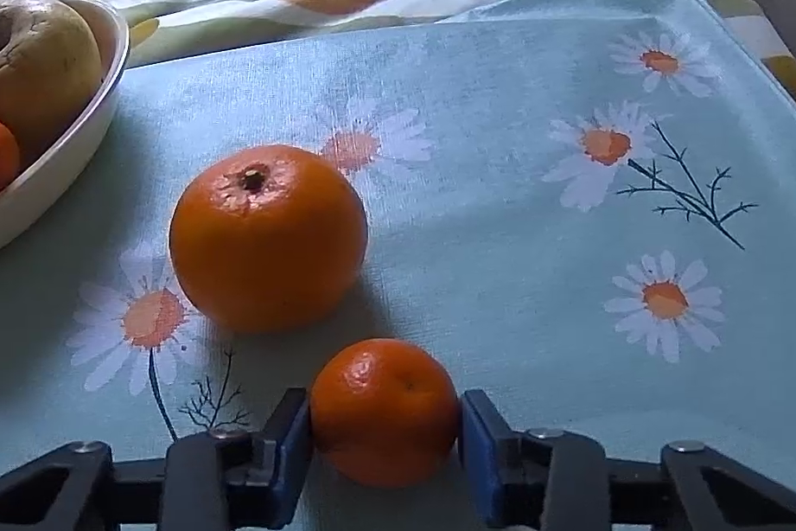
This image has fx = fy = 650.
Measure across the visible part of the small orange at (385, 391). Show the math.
Real size: about 3.2 cm
Opposite edges: (385, 339), (385, 487)
Size in the image = 487 - 339 = 148 px
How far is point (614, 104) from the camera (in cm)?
25.4
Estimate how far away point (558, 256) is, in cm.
20.5
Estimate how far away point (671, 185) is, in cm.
22.1
